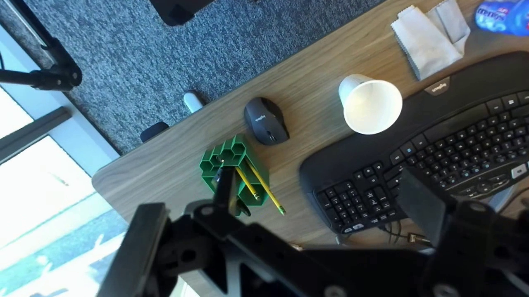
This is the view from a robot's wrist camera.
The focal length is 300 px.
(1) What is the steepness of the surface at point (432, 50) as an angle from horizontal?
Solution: 9 deg
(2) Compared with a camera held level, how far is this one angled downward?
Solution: 65 deg
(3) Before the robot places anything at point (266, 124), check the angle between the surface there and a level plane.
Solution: 5 deg
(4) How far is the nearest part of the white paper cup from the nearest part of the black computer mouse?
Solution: 103 mm
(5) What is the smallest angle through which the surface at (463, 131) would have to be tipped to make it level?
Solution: 4 deg
